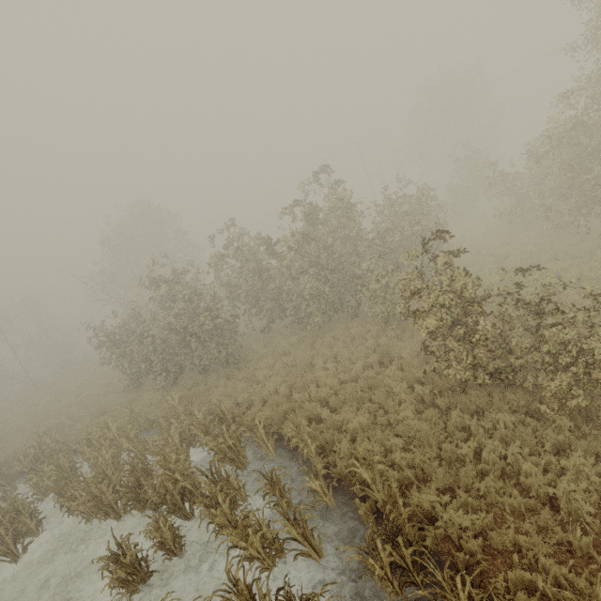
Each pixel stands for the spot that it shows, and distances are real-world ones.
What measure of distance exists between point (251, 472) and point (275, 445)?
1056 millimetres

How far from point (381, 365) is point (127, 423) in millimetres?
12921

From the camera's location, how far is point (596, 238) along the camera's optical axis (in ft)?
44.6

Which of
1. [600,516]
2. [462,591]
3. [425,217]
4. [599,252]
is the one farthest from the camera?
[425,217]

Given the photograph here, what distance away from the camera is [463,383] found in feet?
27.5

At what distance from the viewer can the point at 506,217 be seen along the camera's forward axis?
18.8 metres

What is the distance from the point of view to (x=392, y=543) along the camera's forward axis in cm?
466

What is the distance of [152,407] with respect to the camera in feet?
50.8

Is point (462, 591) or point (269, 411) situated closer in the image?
point (462, 591)

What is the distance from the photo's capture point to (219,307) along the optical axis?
15586 millimetres

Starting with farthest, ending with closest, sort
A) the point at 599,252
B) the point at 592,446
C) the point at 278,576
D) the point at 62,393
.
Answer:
1. the point at 62,393
2. the point at 599,252
3. the point at 278,576
4. the point at 592,446

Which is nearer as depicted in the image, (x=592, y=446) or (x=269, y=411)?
(x=592, y=446)

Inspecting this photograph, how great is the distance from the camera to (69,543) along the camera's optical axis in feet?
32.6

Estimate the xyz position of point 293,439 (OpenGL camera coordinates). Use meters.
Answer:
(-0.18, -3.64, -7.89)

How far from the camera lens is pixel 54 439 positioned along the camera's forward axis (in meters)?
14.0

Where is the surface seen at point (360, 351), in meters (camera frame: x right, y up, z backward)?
(2.37, -2.03, -11.92)

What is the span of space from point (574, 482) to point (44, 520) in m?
16.7

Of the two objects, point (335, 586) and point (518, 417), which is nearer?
point (335, 586)

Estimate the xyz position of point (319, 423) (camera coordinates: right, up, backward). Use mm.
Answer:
(626, -4016, -9773)

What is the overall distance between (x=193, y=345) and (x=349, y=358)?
7.65 m

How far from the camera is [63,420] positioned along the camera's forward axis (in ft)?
63.3
